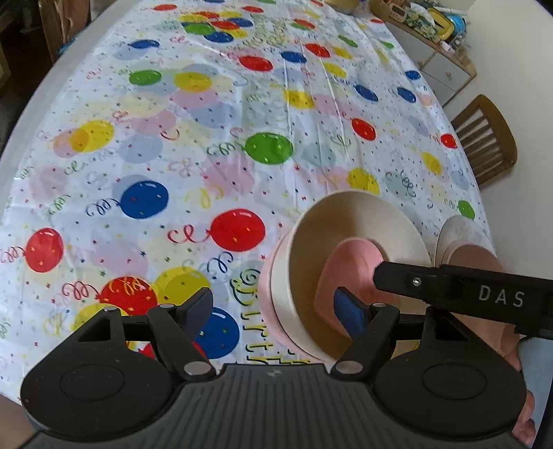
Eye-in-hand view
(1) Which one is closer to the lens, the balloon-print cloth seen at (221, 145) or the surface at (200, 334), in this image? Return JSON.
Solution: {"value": "surface at (200, 334)"}
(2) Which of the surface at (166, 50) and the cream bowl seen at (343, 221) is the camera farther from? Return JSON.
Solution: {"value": "surface at (166, 50)"}
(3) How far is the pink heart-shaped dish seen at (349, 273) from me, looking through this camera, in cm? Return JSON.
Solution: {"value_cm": 16.8}
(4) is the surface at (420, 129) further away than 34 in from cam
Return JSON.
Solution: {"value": false}
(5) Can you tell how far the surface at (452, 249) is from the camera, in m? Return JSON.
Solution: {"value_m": 0.248}
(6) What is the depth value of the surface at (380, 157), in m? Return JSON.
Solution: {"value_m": 0.326}
